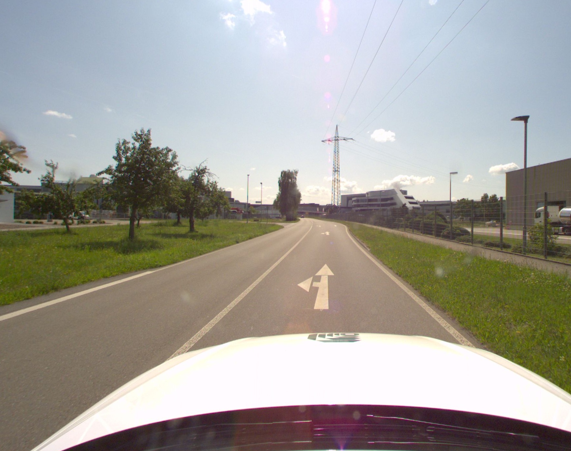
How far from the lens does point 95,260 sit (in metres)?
12.3

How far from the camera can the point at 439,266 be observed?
306 inches

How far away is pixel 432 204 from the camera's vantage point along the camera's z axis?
64.1ft

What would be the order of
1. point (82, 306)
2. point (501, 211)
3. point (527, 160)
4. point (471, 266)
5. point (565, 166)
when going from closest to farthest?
point (82, 306)
point (471, 266)
point (527, 160)
point (501, 211)
point (565, 166)

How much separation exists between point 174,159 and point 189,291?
463 inches

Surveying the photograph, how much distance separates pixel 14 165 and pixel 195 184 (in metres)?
10.6

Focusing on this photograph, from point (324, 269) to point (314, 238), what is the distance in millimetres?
11603

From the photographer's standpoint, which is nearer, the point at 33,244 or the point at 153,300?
the point at 153,300

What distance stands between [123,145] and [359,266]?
14.4 metres

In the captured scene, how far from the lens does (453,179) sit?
35.8 m

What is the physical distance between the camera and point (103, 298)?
22.2 ft

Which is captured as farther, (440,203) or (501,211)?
(440,203)

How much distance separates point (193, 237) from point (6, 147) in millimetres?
10126

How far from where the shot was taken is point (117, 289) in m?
7.57

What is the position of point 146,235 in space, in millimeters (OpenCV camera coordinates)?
(-9242, 616, 23125)

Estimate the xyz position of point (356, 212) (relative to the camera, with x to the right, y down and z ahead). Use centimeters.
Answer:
(1468, -268, 6199)

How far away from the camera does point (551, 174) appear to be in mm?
41420

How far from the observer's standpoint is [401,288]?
633 cm

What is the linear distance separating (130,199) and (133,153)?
2.68m

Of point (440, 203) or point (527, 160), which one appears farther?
point (440, 203)

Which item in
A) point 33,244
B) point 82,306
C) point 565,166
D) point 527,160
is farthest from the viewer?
point 565,166

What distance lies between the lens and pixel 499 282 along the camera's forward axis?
577 cm

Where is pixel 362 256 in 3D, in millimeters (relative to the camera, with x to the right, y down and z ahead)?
(2947, 1145, 11610)
